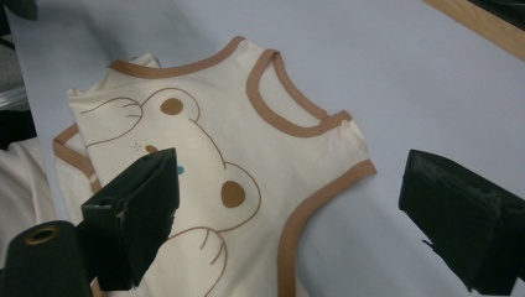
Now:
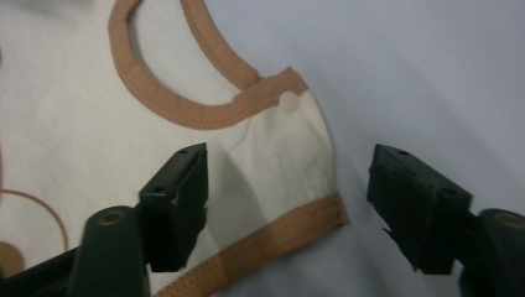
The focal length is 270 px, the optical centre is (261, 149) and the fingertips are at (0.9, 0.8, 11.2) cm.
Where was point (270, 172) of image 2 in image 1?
[342, 152]
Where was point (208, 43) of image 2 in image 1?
[299, 100]
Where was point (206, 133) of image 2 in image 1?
[308, 138]
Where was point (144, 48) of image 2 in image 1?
[266, 101]
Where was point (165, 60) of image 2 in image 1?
[279, 107]
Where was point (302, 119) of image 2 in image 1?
[351, 131]
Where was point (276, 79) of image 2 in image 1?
[338, 115]
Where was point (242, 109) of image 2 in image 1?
[324, 128]
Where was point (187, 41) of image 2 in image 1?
[288, 99]
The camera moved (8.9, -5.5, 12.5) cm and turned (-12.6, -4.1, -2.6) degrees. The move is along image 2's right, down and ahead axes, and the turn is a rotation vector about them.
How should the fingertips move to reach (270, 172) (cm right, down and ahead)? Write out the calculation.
Match in image 1: (342, 152)
Lens distortion: small
Corrected for the turn = (342, 152) rotated by (12.6, 4.1, 2.6) degrees = (367, 95)
Shift in x = 367 - 270 = 97 px
Pixels from centre = 367 - 261 = 106 px
Depth = (focal length · move right - pixels from centre · move ahead) / shift = (270 · 8.9 - 106 · 12.5) / 97 = (2403 - 1325) / 97 = 1078 / 97 = 11.1 cm
Right of the camera = (x - centre x) · depth / focal length = (270 - 261) · 11.1 / 270 = 0.4 cm
Down from the camera = (y - centre y) · depth / focal length = (172 - 149) · 11.1 / 270 = 0.9 cm
Offset = (right, down, depth) - fingertips = (0.4, 0.9, 11.1) - (0.9, 0.8, 11.2) = (-0.5, 0.1, -0.1) cm
Between the fingers? yes
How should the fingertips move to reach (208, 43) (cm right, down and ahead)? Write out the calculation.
Match in image 1: (299, 100)
Lens distortion: small
Corrected for the turn = (299, 100) rotated by (12.6, 4.1, 2.6) degrees = (326, 36)
Shift in x = 326 - 208 = 118 px
Pixels from centre = 326 - 261 = 65 px
Depth = (focal length · move right - pixels from centre · move ahead) / shift = (270 · 8.9 - 65 · 12.5) / 118 = (2403 - 812.5) / 118 = 1590.5 / 118 = 13.5 cm
Right of the camera = (x - centre x) · depth / focal length = (208 - 261) · 13.5 / 270 = -2.6 cm
Down from the camera = (y - centre y) · depth / focal length = (43 - 149) · 13.5 / 270 = -5.3 cm
Offset = (right, down, depth) - fingertips = (-2.6, -5.3, 13.5) - (0.9, 0.8, 11.2) = (-3.5, -6.1, 2.3) cm
Between the fingers? no
